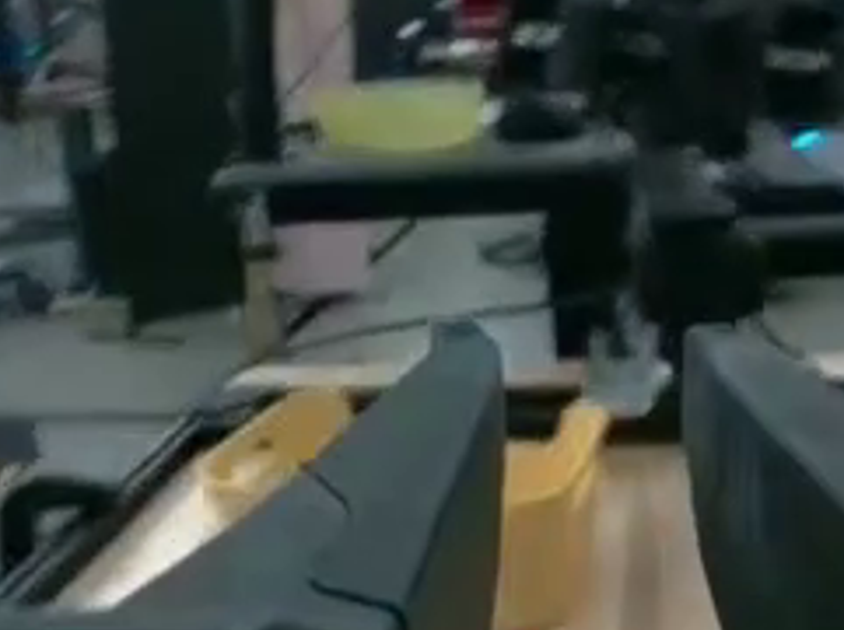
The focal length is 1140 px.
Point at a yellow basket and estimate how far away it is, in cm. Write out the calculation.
Location: (386, 117)
Edge pixels: (313, 117), (481, 117)
Size in pixels = 481 - 313 = 168 px
Actual size ~ 19.6 cm
Distance = focal length * actual size / size in pixels = 1140 * 19.6 / 168 = 133.0 cm
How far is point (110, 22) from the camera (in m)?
3.50
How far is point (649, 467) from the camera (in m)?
0.75
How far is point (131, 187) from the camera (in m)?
3.63
